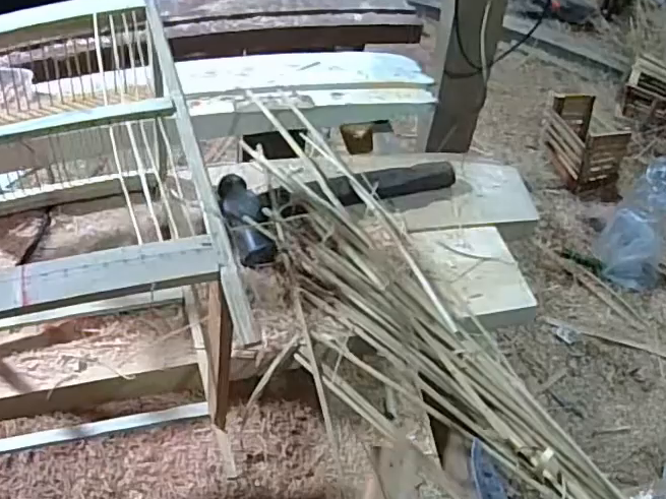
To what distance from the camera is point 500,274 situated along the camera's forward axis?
64.3 cm

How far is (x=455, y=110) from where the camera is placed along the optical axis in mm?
1378

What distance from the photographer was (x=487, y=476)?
465 mm

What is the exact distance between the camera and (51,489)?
77.8 centimetres

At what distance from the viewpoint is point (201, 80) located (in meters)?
0.790
